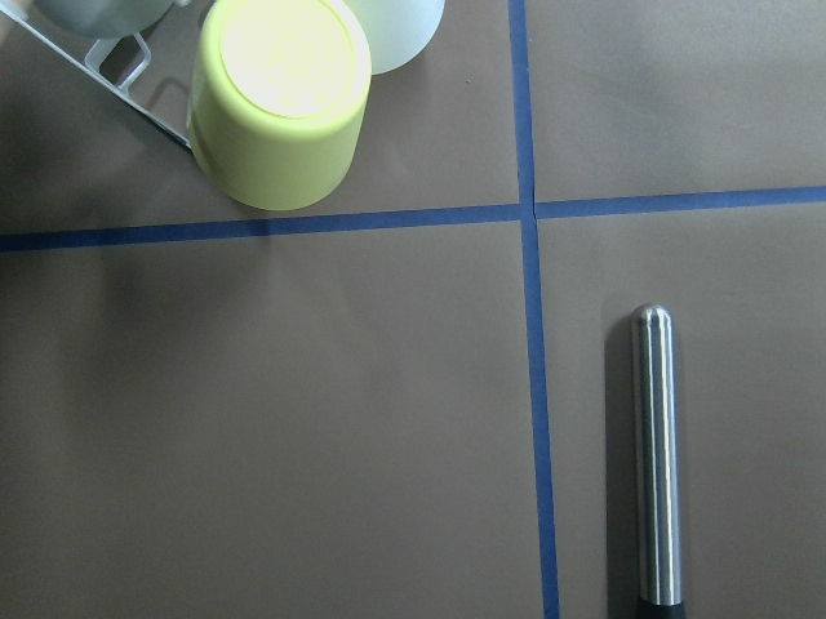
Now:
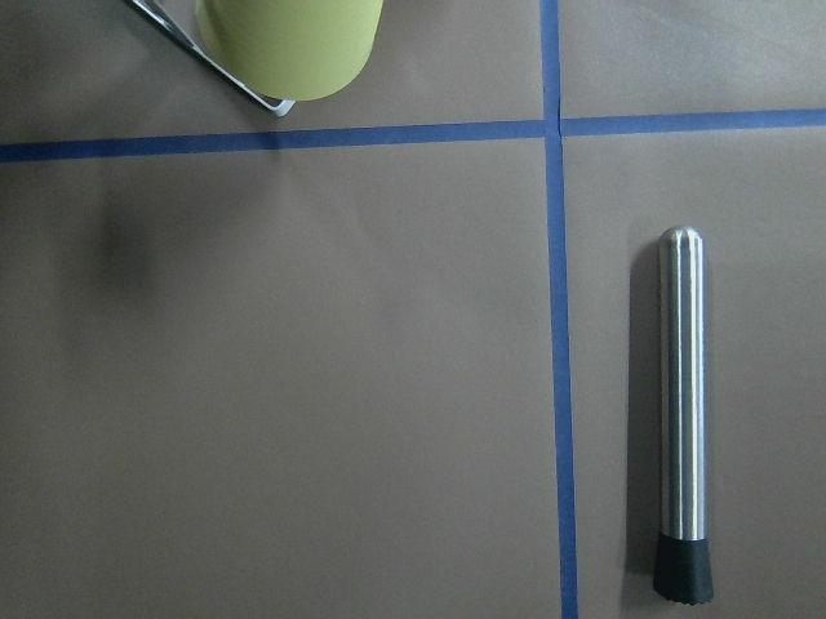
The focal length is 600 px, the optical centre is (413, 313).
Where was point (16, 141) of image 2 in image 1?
[19, 231]
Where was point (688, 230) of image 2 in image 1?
[657, 309]
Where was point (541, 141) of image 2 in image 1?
[517, 223]
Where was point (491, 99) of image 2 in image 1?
[468, 186]
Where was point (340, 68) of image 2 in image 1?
[321, 183]
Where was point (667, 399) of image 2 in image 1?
[643, 467]
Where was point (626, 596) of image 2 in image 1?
out of view
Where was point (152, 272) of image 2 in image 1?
[149, 353]
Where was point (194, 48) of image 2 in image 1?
[187, 145]
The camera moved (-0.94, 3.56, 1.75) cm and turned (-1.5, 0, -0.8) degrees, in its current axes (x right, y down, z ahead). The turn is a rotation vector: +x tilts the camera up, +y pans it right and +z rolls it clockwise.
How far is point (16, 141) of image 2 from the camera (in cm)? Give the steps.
Match in image 1: (19, 231)
Lens distortion: small
Corrected for the turn = (19, 231) rotated by (1.5, 0, 0.8) degrees = (19, 209)
Disparity in y = 209 - 141 = 68 px
Pixels from centre = 209 - 313 = -104 px
Depth = (focal length * move down - pixels from centre * move ahead) / disparity = (600 * 3.56 - (-104) * 1.75) / 68 = (2136 - (-182)) / 68 = 2318 / 68 = 34.1 cm
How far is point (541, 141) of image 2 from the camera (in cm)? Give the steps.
Match in image 1: (517, 223)
Lens distortion: small
Corrected for the turn = (517, 223) rotated by (1.5, 0, 0.8) degrees = (519, 208)
Disparity in y = 208 - 141 = 67 px
Pixels from centre = 208 - 313 = -105 px
Depth = (focal length * move down - pixels from centre * move ahead) / disparity = (600 * 3.56 - (-105) * 1.75) / 67 = (2136 - (-183.75)) / 67 = 2319.75 / 67 = 34.6 cm
